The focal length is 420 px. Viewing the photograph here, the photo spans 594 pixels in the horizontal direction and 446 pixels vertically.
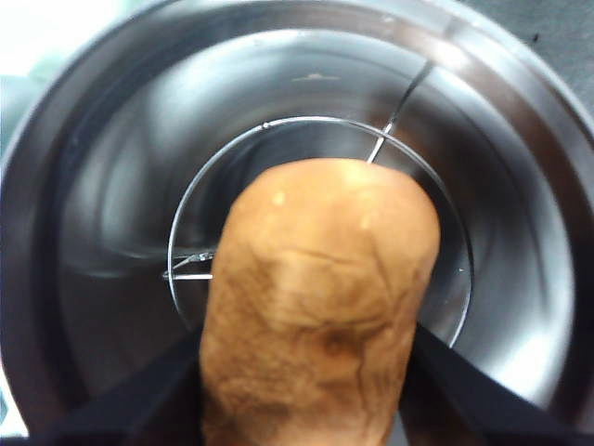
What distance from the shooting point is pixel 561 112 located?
121 mm

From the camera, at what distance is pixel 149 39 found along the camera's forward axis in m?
0.120

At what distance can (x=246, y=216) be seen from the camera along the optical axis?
0.288 ft

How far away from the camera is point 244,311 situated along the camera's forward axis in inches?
3.30

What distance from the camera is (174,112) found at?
5.25 inches

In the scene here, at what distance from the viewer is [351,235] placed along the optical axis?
0.261ft

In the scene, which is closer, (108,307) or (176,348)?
(176,348)

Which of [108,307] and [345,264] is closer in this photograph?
[345,264]

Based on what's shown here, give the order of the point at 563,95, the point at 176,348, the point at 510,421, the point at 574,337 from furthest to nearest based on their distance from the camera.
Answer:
the point at 563,95 → the point at 574,337 → the point at 176,348 → the point at 510,421

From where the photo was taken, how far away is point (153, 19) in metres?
0.117

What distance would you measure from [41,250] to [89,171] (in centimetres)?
2.9

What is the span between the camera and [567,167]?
4.56 inches

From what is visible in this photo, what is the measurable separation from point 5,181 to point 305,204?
0.298 feet

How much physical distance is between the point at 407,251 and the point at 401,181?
0.64 inches

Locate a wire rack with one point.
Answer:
[291,119]

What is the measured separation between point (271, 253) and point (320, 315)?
0.015m

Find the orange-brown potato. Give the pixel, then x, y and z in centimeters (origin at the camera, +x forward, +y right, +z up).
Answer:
(316, 306), at (7.8, 0.2, -1.6)

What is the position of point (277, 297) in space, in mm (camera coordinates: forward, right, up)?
(80, -5, -15)

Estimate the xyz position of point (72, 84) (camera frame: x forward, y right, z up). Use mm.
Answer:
(125, -69, 41)
